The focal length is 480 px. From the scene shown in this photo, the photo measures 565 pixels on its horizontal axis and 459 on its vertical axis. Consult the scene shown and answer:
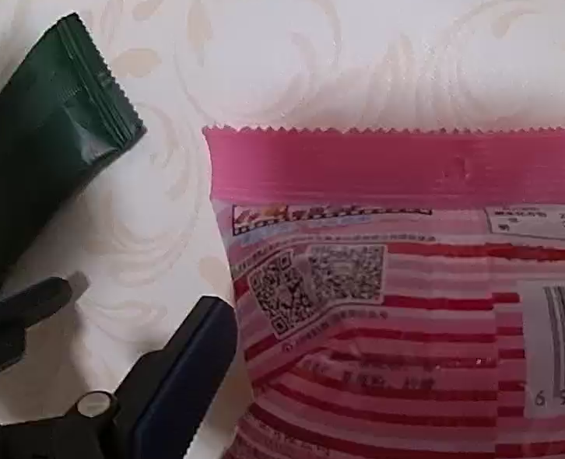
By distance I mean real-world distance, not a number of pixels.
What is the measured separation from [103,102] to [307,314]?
8.3 centimetres

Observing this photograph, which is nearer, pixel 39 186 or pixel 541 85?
pixel 541 85

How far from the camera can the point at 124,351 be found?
14.2 centimetres

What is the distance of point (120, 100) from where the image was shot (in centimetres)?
13.1

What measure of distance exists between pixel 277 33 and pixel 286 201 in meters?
0.04

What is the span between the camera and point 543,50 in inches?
4.11

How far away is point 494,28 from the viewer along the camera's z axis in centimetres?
10.7

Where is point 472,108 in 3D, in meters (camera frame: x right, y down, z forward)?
(0.047, -0.030, 0.111)

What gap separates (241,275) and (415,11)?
8.2 cm

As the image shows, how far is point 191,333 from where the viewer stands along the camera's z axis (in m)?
0.10

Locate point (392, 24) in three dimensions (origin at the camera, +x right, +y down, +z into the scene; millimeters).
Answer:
(27, -53, 113)

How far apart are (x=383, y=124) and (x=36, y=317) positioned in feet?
0.35

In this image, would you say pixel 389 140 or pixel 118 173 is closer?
pixel 389 140

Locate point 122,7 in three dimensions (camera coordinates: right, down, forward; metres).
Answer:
(-0.053, -0.064, 0.131)

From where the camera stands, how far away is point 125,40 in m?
0.13

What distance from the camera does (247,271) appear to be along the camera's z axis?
4.82 inches

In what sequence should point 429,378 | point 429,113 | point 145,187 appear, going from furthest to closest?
point 145,187 → point 429,113 → point 429,378

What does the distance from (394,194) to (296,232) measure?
26 mm

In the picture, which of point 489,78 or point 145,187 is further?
point 145,187

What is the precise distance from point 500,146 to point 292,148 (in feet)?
0.17

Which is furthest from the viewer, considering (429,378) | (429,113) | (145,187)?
(145,187)

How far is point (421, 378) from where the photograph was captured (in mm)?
93

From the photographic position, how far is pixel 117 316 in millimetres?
141
